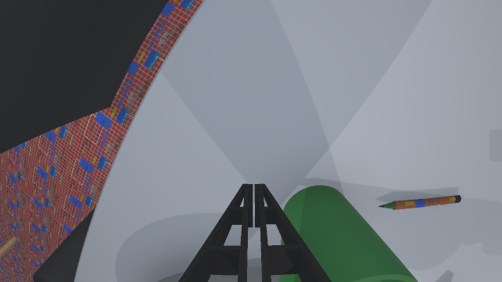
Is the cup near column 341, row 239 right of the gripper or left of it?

right

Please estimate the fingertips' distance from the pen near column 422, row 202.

14.5 centimetres

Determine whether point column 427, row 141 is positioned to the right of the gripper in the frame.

yes

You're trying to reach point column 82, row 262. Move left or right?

left

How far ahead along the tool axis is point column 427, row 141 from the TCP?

2.7 centimetres

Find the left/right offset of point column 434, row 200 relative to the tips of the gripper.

15.4 centimetres to the right

